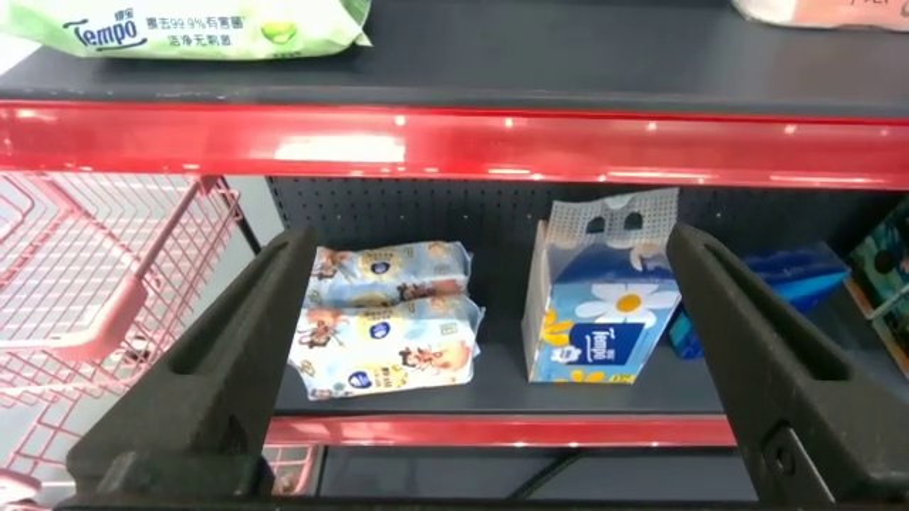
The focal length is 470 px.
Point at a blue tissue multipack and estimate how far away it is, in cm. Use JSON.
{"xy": [601, 286], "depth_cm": 45.8}
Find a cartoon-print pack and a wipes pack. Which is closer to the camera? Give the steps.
Cartoon-print pack: pixel (371, 349), depth ~ 52.6 cm
Wipes pack: pixel (137, 29), depth ~ 26.3 cm
Compare the depths: 26.3 < 52.6
Answer: wipes pack
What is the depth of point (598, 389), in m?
0.60
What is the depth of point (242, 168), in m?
0.27
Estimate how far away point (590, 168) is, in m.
0.27
